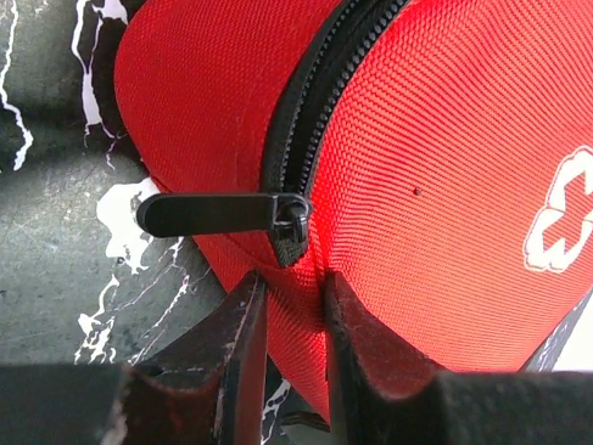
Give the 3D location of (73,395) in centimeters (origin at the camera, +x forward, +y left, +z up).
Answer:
(3.3, 1.5, -1.2)

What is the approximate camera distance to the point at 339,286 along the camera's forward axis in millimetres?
124

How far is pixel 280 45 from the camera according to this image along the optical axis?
11.3 cm

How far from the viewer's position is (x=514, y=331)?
215 millimetres

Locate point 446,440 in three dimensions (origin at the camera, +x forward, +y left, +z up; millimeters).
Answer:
(31, -10, -14)

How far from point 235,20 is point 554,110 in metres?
0.114

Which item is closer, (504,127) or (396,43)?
(396,43)

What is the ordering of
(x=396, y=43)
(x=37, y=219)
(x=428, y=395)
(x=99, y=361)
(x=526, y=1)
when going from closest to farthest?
(x=428, y=395) < (x=396, y=43) < (x=526, y=1) < (x=37, y=219) < (x=99, y=361)

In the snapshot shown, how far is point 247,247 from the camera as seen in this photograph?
0.141 meters

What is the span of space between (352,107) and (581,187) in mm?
131

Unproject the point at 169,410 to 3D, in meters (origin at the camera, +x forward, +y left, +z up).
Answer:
(0.042, 0.011, -0.017)

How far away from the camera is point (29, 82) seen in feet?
0.465

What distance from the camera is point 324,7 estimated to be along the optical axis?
0.370 feet

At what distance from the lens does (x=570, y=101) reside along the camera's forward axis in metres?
0.167

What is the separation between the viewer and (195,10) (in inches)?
5.21

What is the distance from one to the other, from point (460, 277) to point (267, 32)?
0.111 meters

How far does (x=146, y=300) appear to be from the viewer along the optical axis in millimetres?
204

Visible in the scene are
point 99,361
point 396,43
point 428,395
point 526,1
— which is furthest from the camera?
point 99,361

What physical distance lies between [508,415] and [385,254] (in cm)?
11.5

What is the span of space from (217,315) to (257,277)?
3.2cm

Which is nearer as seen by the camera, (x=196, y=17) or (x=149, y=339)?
(x=196, y=17)

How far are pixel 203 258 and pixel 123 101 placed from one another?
8.4 cm

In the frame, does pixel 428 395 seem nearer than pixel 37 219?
Yes
